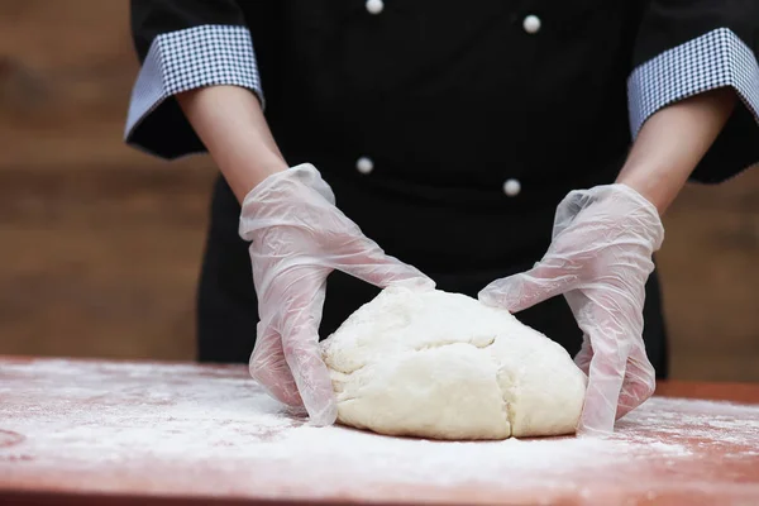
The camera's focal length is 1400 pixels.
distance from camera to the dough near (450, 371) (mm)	986
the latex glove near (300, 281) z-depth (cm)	105.0
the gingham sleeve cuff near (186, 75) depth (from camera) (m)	1.159
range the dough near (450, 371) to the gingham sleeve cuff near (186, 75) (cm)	35.6
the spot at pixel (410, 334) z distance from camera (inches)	40.0
